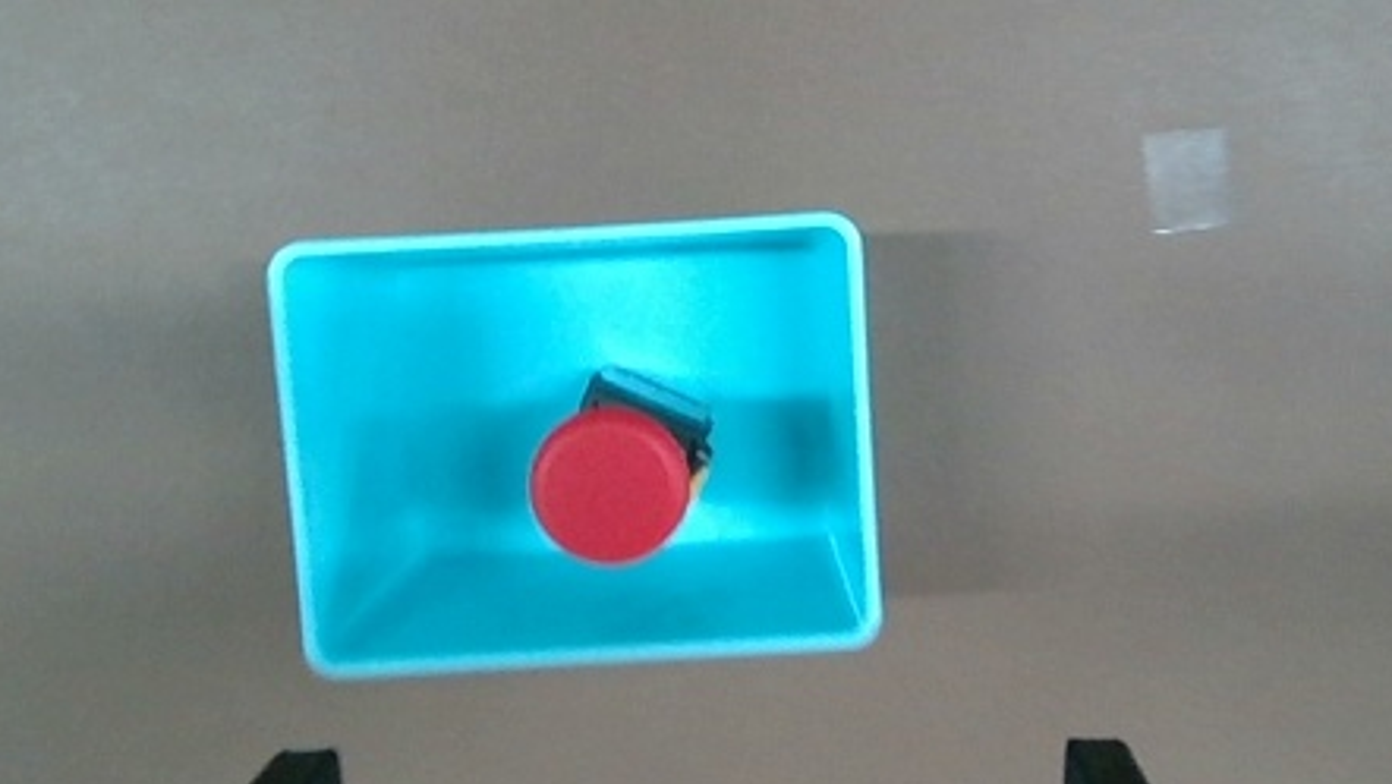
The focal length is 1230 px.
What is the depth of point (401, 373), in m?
0.370
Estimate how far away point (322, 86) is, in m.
0.360
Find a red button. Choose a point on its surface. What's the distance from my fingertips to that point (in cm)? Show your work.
Where the fingertips would meet: pixel (711, 774), depth ≈ 16.4 cm
Red button: pixel (612, 486), depth ≈ 29.4 cm
Forward = object depth - fingertip depth = 29.4 - 16.4 = 13.0 cm
Right of the fingertips ≈ -3.2 cm
Down from the fingertips ≈ -2.0 cm
Distance = √(forward² + right² + down²) = √(13.0² + (-3.2)² + (-2.0)²) = 13.5 cm
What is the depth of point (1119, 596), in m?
0.381
